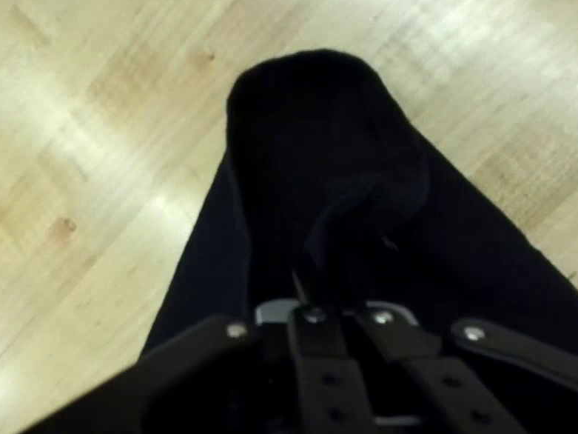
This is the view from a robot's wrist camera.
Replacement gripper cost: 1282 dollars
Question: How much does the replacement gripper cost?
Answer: The replacement gripper costs 1282 dollars.

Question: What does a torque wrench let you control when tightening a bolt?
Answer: It lets you control how much torque is applied to the bolt.

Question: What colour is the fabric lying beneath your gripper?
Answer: It looks black, or a very dark navy.

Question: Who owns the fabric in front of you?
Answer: Can't tell from the photo.

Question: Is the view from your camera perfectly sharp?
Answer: No, the image is somewhat soft and blurry.

Question: Based on this photo, what's the distance between the spot @ <325, 95> and the point at <7, 363>? Use inches. Answer in JSON.
Answer: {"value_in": 7.0}

